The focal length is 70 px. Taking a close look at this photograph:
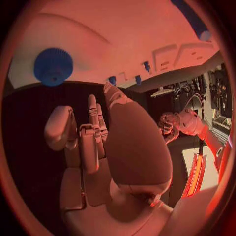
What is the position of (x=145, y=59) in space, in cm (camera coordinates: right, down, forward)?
(6.8, -11.0, 12.3)

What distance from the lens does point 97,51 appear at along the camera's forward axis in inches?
3.21

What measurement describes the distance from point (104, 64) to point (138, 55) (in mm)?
72

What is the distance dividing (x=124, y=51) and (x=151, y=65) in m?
0.11

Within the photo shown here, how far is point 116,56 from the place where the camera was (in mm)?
104

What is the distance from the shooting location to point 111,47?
0.08m

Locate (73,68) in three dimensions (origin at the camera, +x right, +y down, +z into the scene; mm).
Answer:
(-80, -74, 96)

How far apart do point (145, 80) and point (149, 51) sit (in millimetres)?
200

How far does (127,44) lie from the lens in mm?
78

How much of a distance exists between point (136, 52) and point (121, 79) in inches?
4.54

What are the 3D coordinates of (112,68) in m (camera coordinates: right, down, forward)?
(-0.008, -0.094, 0.140)

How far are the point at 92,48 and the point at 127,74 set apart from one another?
0.14 m

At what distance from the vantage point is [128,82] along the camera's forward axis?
10.33 inches

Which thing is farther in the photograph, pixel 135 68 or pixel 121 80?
pixel 121 80

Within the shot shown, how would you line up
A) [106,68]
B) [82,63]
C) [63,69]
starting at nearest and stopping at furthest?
[63,69]
[82,63]
[106,68]

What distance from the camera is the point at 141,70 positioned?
0.18 m

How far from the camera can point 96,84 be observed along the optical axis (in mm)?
202

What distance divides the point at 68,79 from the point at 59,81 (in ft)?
0.17

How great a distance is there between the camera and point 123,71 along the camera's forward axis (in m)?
0.17

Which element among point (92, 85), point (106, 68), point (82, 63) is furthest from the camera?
point (92, 85)

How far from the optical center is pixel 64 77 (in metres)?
0.08

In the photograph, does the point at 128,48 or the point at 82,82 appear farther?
the point at 82,82

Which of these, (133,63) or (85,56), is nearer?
(85,56)
